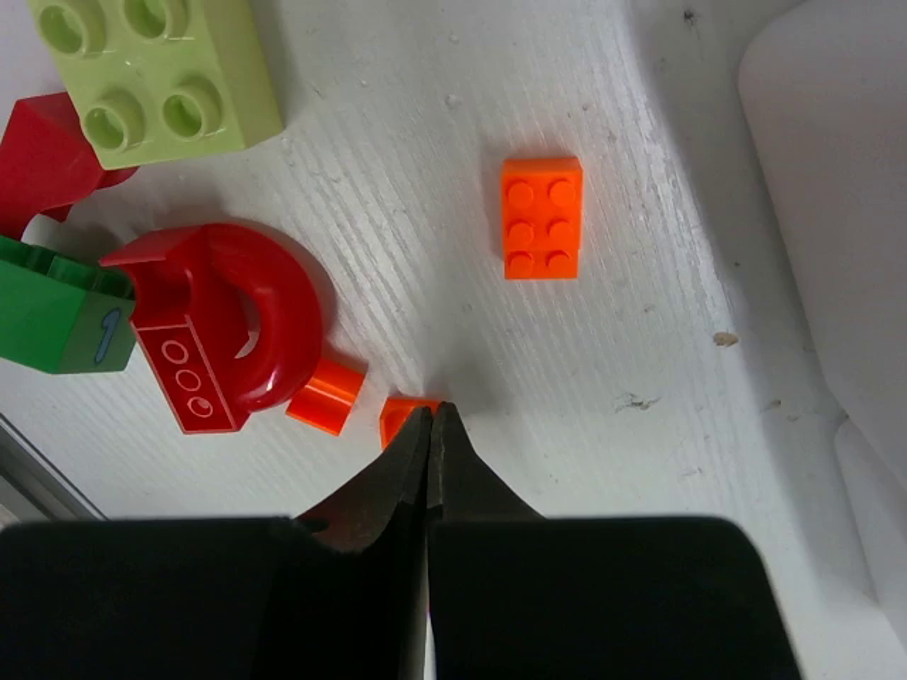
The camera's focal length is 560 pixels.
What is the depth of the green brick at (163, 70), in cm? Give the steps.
Real size ≈ 3.5 cm
Edges: (65, 85), (263, 56)
Apparent size = √((263 - 65)² + (85 - 56)²) = 200 px
Distance = focal length × real size / apparent size = 560 × 3.5 / 200 = 9.8 cm
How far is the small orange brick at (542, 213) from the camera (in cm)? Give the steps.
Real size ≈ 2.4 cm
Edges: (542, 159), (542, 278)
Apparent size = 278 - 159 = 119 px
Distance = focal length × real size / apparent size = 560 × 2.4 / 119 = 11.3 cm
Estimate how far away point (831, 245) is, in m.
0.092
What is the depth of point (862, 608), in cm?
17.7
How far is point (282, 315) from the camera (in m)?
0.131
